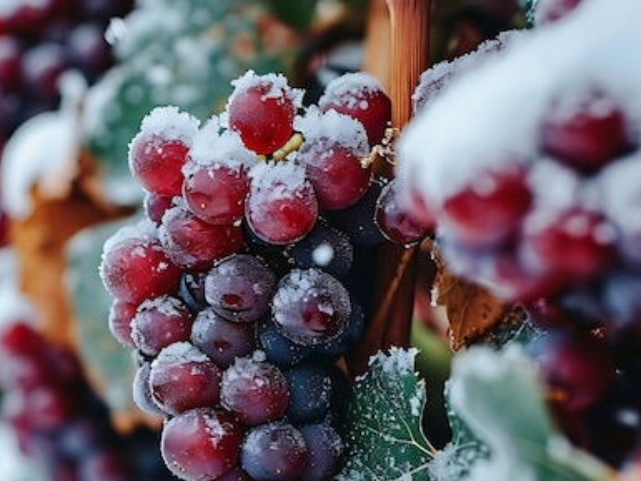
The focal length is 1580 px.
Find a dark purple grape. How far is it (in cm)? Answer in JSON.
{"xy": [573, 366], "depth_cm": 31.8}
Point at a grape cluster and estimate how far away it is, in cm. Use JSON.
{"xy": [250, 302], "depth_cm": 36.8}
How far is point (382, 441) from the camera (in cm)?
38.0
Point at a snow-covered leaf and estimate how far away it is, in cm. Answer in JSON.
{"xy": [521, 421], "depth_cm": 29.8}
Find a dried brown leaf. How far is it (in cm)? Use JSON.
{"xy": [467, 307], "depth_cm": 38.3}
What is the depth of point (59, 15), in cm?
56.2
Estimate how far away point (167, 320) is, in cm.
37.8
